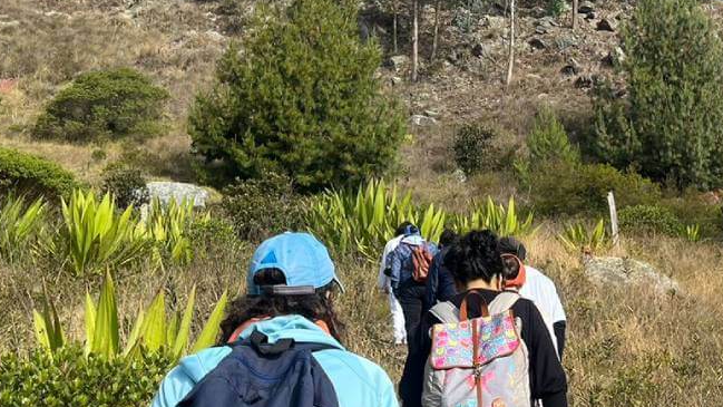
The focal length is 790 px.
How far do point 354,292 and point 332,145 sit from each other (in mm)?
10726

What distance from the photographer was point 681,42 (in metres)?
22.0

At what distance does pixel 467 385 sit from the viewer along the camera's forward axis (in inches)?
97.6

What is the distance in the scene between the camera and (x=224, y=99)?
64.5 feet

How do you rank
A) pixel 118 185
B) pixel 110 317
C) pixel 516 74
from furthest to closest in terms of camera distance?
pixel 516 74 → pixel 118 185 → pixel 110 317

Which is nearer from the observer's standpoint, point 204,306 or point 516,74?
point 204,306

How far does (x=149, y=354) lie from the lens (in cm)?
330

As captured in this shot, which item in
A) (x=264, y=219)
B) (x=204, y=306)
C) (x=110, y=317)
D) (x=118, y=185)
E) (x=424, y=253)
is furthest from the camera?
(x=118, y=185)

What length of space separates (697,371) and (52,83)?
3119 cm

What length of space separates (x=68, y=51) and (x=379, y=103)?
19579mm

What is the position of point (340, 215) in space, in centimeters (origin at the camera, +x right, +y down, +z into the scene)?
(-26, 17, 1131)

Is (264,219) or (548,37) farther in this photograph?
(548,37)

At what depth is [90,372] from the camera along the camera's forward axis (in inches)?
114

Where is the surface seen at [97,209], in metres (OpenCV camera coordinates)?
(-2.50, 0.04, 8.16)

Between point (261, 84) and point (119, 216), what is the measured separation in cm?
1052

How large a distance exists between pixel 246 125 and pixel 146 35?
2072 cm

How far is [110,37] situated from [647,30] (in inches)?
954

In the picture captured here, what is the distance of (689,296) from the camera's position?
8574 mm

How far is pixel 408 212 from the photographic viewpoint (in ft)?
35.6

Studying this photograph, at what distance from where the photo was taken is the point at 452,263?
2.84 meters

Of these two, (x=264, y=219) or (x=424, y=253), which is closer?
(x=424, y=253)

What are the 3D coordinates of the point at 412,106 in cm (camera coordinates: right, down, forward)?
(210, -389, 3174)

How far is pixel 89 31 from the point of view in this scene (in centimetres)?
3747
